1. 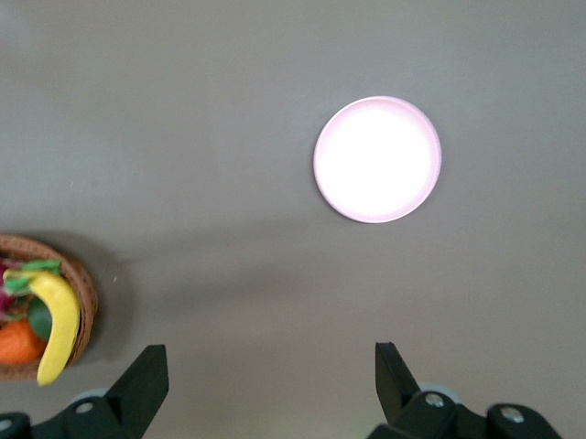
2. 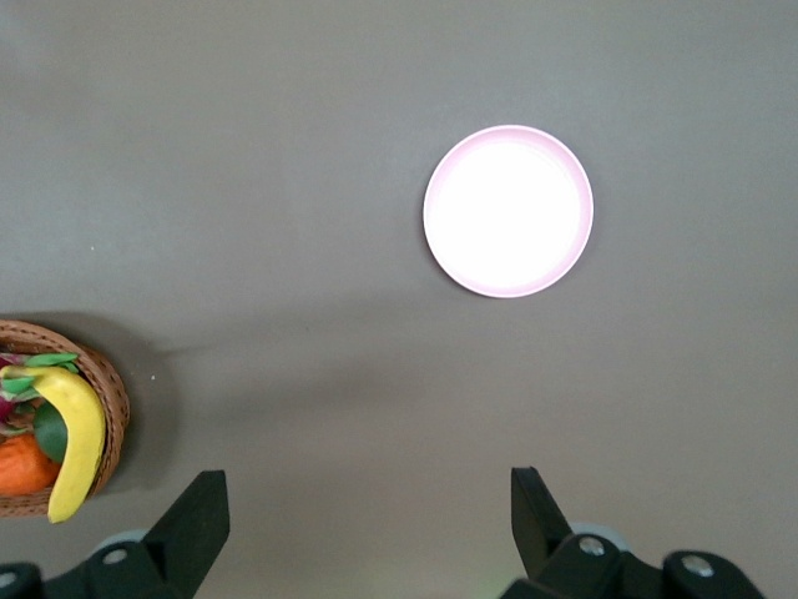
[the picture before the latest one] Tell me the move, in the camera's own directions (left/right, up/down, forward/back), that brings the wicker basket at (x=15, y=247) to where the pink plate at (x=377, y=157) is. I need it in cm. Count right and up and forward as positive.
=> (57.2, 14.4, 2.6)
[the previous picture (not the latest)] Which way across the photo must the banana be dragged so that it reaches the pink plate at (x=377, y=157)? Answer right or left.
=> right
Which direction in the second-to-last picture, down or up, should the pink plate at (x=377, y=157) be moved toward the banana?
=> down
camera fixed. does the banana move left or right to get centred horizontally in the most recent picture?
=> right
